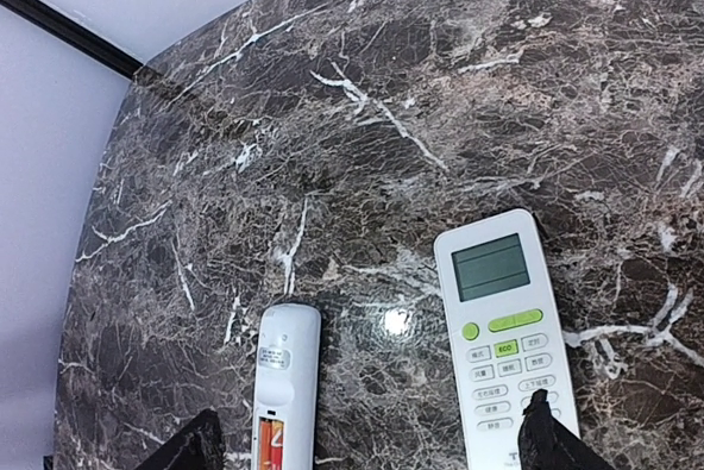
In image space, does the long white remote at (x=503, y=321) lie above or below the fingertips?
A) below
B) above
B
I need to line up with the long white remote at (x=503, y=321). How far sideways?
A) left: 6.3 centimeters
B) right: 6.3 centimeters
B
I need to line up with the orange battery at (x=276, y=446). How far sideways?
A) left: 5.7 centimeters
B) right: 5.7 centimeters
A
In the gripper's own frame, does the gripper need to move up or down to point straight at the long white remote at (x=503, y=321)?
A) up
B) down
B
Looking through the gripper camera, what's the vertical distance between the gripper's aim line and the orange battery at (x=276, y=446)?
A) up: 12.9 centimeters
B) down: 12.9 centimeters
B
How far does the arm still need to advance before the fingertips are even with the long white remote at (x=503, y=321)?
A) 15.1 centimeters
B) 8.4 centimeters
B
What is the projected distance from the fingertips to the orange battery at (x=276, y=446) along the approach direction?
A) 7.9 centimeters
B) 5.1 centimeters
A
